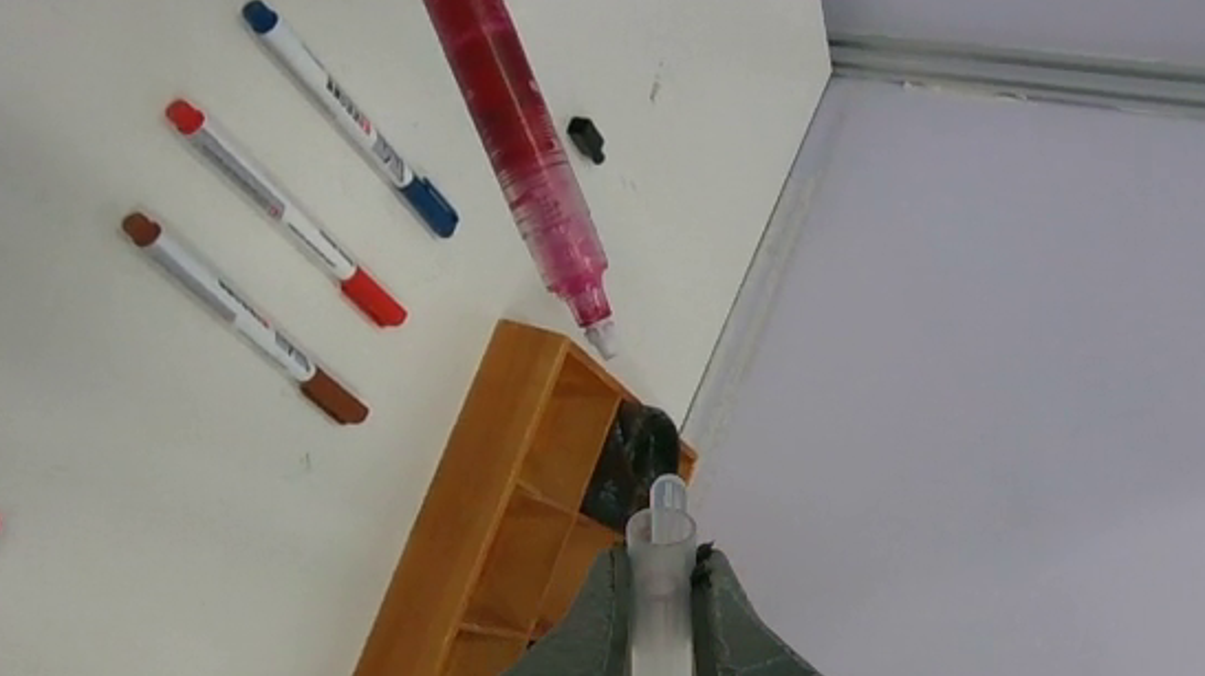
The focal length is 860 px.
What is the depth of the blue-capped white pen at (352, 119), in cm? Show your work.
True size ≈ 13.5 cm
Opposite edges: (247, 3), (452, 230)
Apparent size = √((452 - 247)² + (230 - 3)²) = 306 px
Depth = focal length · true size / apparent size = 860 · 13.5 / 306 = 37.9 cm
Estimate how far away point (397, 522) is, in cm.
47.4
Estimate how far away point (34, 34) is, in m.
0.258
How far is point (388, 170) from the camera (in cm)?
38.7
